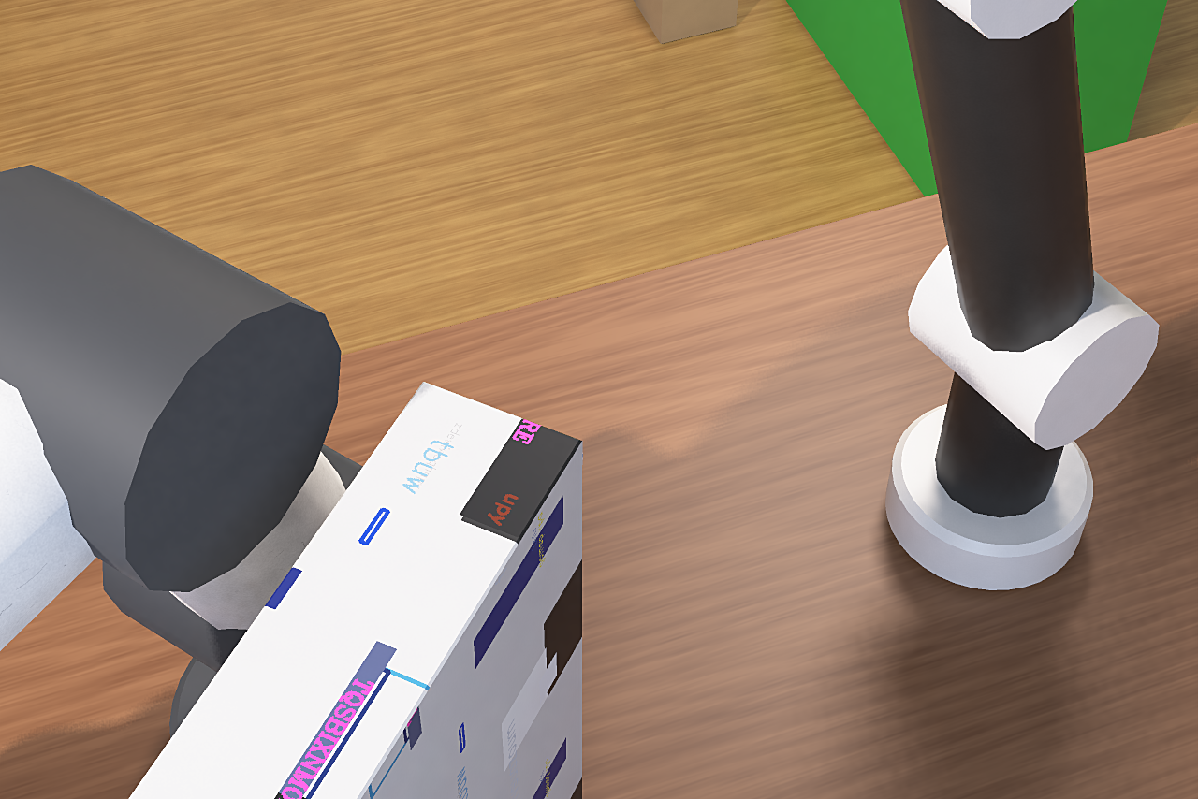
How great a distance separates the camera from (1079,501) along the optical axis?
2.972 ft

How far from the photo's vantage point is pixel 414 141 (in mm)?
2062

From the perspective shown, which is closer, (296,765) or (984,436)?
(296,765)

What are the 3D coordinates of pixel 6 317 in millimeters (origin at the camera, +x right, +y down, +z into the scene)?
(-171, -24, 553)

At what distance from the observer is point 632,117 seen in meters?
2.090

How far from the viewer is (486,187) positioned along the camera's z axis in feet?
6.616

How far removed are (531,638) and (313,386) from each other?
0.346ft

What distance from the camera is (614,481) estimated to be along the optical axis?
0.956 metres

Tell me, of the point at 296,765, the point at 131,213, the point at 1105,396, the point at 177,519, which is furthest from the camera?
the point at 1105,396

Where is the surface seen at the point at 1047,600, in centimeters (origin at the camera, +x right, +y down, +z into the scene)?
(21.4, 9.6, 91.2)

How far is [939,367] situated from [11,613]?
22.79 inches

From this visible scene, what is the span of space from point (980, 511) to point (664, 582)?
153 mm

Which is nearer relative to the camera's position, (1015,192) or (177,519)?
(177,519)

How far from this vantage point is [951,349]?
32.79 inches

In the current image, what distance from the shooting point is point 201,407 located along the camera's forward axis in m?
0.547

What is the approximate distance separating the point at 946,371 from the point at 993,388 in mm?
185

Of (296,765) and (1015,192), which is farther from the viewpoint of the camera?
(1015,192)

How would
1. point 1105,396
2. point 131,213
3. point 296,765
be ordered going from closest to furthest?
point 296,765 < point 131,213 < point 1105,396

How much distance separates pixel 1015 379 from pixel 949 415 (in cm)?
8.0

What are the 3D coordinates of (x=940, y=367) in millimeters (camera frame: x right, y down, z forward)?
(179, -17, 1007)

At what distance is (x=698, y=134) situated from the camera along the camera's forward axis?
2.073 meters

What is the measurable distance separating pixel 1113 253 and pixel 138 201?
1217 mm

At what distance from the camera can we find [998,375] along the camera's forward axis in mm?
815
